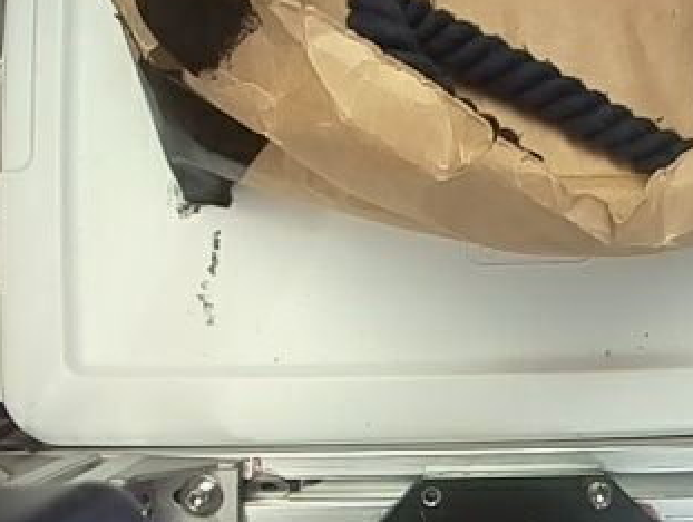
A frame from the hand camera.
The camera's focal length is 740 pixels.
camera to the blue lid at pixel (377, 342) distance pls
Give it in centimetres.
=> I can't see the blue lid here.
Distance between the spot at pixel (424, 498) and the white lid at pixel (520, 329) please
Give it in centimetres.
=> ~7.0 cm
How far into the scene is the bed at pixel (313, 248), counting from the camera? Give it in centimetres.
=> The camera can't see the bed from here.
